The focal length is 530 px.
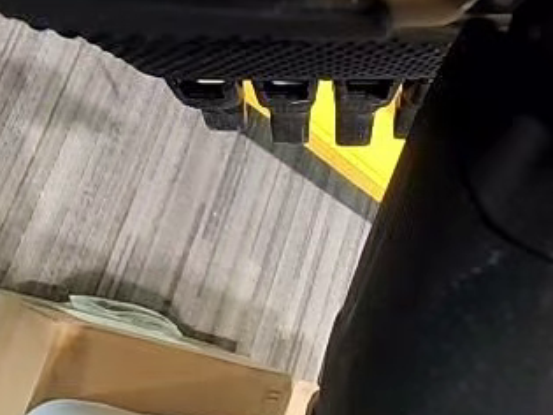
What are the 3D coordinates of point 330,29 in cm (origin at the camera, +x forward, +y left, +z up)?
(6.1, -0.6, 2.1)

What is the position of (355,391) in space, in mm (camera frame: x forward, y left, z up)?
(81, -12, -28)

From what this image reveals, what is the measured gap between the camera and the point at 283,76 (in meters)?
0.098

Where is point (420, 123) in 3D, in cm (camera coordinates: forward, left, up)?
(6.9, -1.9, 1.1)

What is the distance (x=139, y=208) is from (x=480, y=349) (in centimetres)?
67.2

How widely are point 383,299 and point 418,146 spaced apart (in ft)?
0.072

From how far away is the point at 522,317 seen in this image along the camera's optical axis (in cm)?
6.3

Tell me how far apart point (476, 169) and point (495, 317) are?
0.019 m

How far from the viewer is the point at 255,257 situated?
2.773 ft

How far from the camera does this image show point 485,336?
0.066 metres

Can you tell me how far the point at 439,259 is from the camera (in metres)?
0.066

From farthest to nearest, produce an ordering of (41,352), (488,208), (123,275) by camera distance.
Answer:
(123,275) → (41,352) → (488,208)

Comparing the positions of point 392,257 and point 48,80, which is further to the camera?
point 48,80

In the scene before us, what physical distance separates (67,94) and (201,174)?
0.678ft

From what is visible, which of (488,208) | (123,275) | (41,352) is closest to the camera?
(488,208)

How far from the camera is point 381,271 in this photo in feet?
0.246

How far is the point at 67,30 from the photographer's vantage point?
6.9cm

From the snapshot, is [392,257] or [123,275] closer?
[392,257]

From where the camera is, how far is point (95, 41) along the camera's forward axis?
80 mm

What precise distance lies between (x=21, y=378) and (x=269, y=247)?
1.386 ft

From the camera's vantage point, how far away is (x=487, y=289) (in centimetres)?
6.3

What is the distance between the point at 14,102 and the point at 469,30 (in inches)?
24.59
